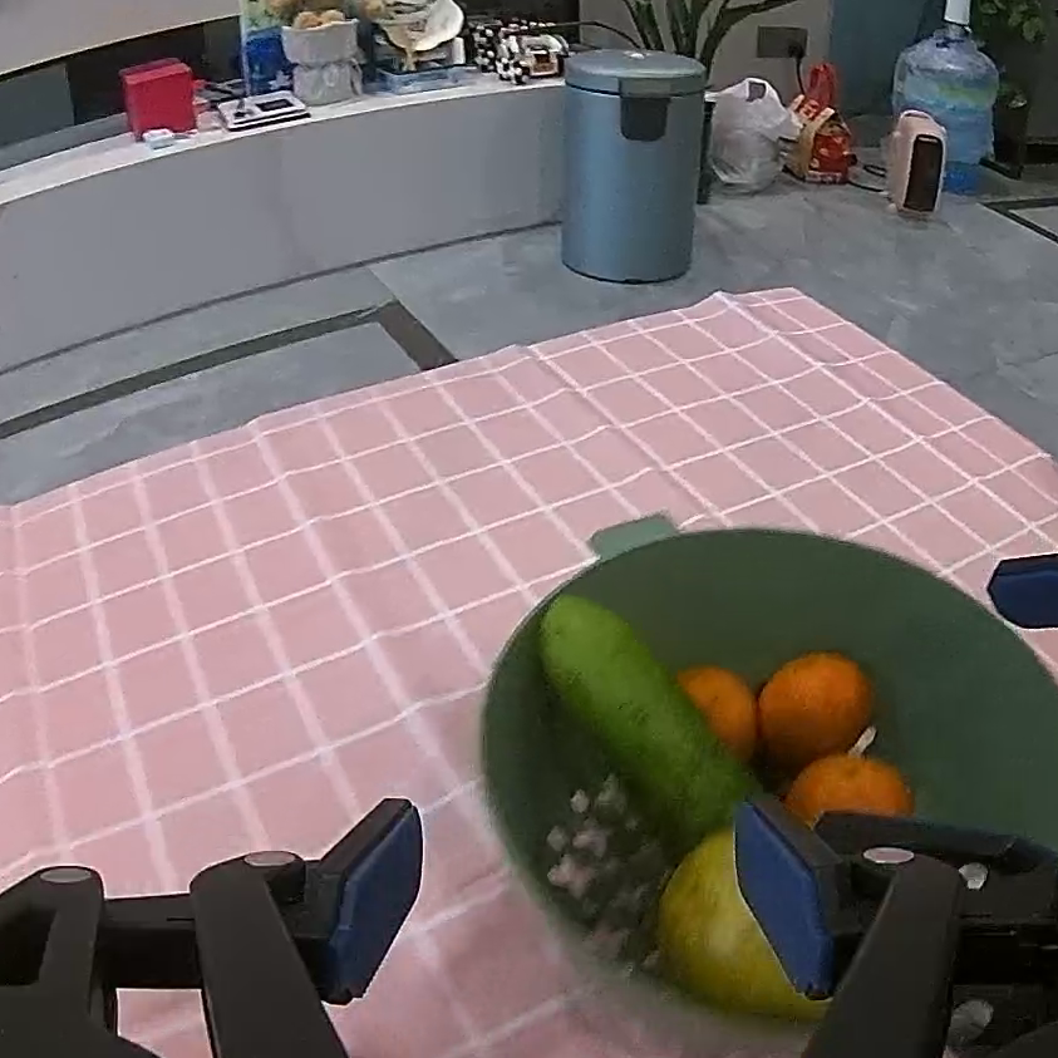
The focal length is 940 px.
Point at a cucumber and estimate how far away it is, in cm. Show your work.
Position in the image: (604, 670)
Endpoints: (602, 744), (678, 685)
Apparent size = sqrt((678 - 602)^2 + (744 - 685)^2) = 96 px
Real size ≈ 3.0 cm
Depth = focal length * real size / apparent size = 940 * 3.0 / 96 = 29.4 cm
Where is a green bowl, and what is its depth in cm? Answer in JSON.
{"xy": [973, 717], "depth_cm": 32.1}
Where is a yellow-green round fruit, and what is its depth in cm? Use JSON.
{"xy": [722, 960], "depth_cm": 22.0}
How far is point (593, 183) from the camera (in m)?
1.507
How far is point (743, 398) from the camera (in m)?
0.562
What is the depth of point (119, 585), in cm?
43.2
